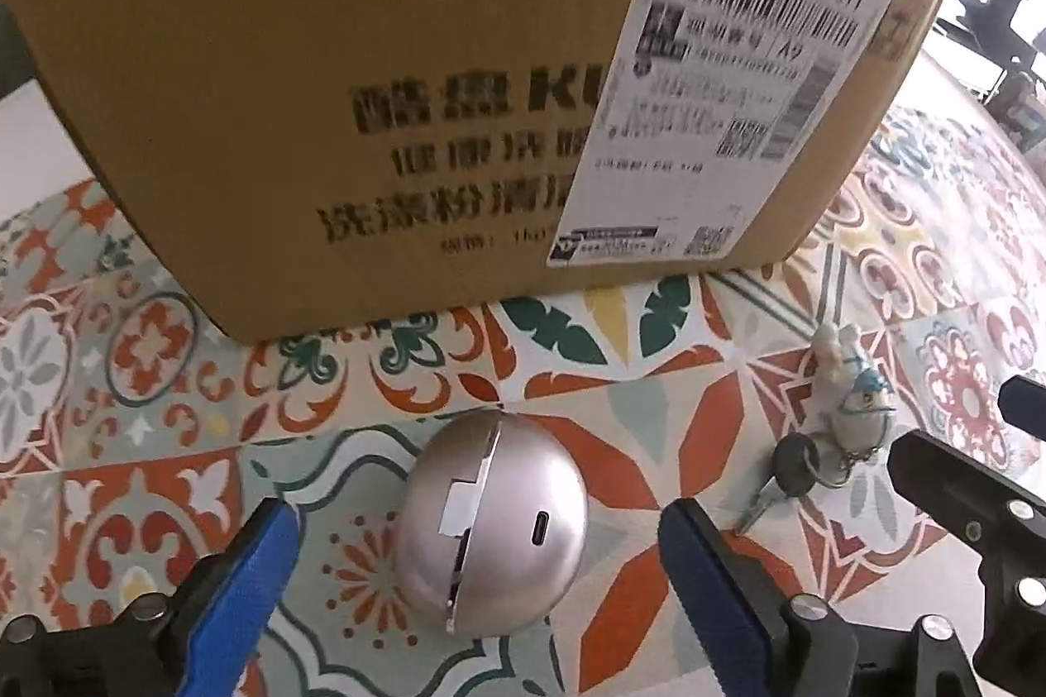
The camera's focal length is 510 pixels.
In a left-right flipped copy of this picture, which side would the keychain be on relative to the silver dome-shaped gadget, right or left? -> left
In the picture, is moving to the keychain from the centre a move away from or towards the left edge? -> away from
